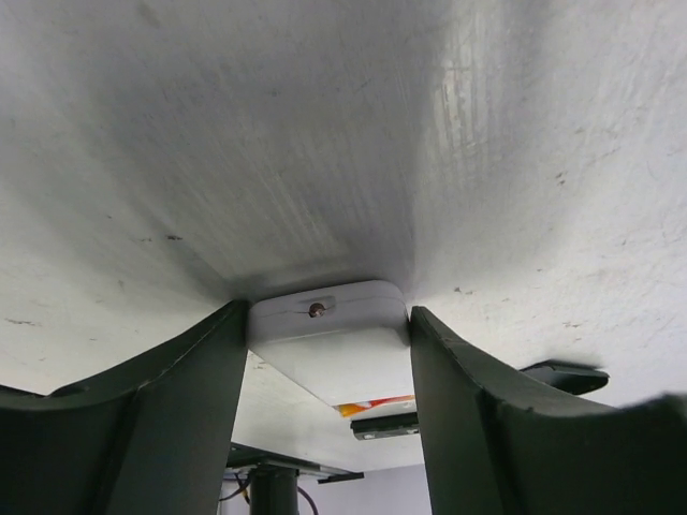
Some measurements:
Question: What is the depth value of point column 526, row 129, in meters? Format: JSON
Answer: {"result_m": 0.089}

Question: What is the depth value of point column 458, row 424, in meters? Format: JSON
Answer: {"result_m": 0.080}

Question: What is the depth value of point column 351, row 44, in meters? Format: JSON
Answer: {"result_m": 0.069}

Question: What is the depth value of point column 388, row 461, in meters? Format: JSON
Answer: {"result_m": 0.661}

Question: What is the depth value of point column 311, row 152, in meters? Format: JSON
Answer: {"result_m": 0.089}

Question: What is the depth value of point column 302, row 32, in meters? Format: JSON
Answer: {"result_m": 0.067}

